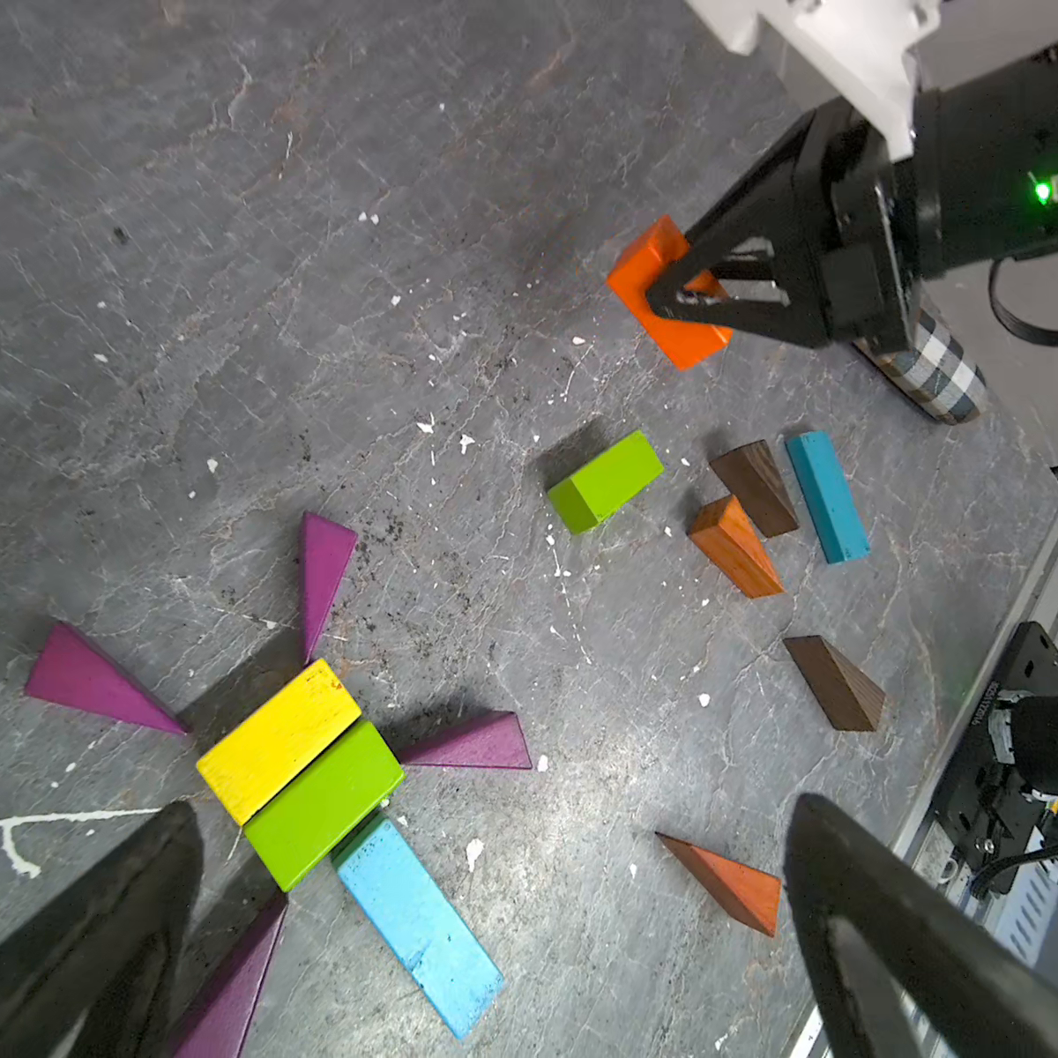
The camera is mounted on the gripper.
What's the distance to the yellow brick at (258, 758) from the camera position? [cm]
23.4 centimetres
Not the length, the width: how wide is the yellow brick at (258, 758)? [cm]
2.9 centimetres
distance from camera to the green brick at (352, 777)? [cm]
24.5 centimetres
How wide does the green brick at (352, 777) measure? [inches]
1.2 inches
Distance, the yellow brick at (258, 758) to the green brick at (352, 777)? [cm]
3.8 centimetres
